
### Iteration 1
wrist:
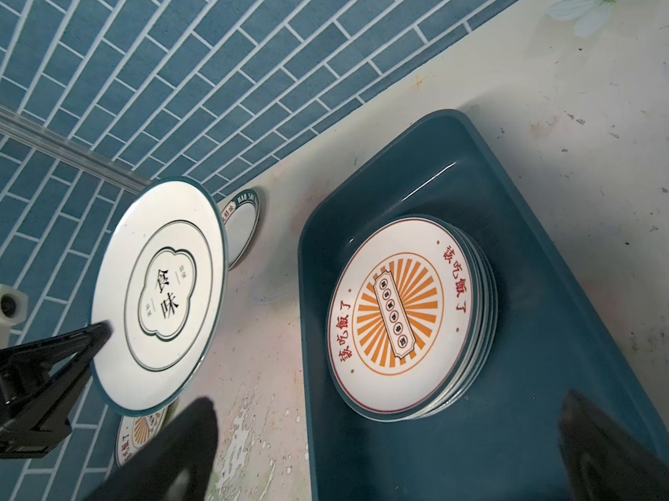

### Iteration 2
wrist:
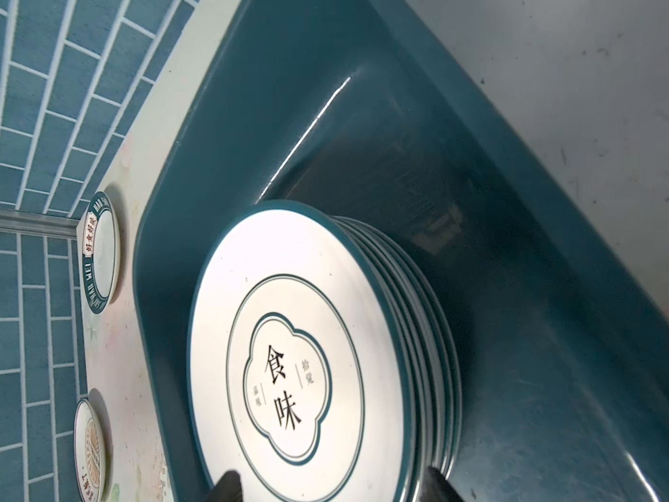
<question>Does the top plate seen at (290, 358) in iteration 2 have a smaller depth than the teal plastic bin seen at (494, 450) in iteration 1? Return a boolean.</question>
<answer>true</answer>
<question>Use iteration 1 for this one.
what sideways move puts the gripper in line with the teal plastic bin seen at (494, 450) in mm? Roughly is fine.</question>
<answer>92 mm to the right</answer>
